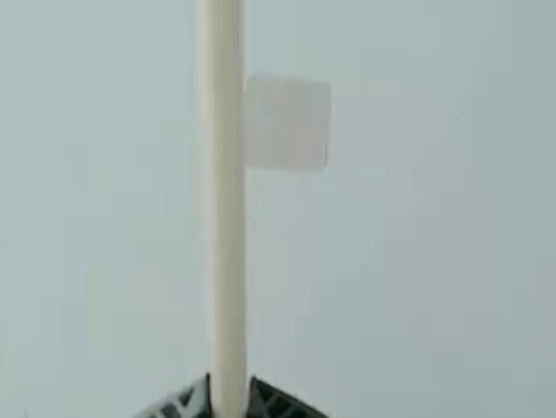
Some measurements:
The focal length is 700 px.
distance from point 24,64 to point 66,401?
1: 3.7 in
2: 7.4 in
-> 2
Point 406,69 or point 47,398, which one's closer?
1: point 406,69
2: point 47,398
-> 2
Give me the depth of point 24,64.
1: 15.2 in
2: 26.4 in
-> 1
Is point 423,30 more distant from the camera than 42 in?
1: Yes
2: No
-> 2
point 66,401 further than 20 in from cam
1: No
2: Yes
-> 1
At what distance from the camera does point 322,331 appear?
1: 29.6 in
2: 49.8 in
3: 17.6 in
-> 3
For this image, determine the depth of point 24,215.
1: 7.2 in
2: 15.2 in
-> 2
